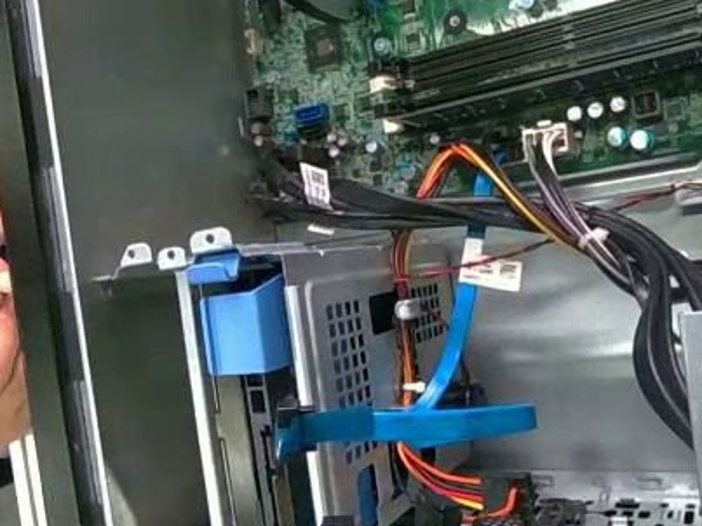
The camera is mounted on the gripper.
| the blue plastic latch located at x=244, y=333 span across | 28 millimeters |
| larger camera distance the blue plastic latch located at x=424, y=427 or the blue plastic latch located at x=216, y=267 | The blue plastic latch located at x=216, y=267 |
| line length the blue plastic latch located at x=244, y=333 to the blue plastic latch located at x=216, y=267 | 23 millimeters |
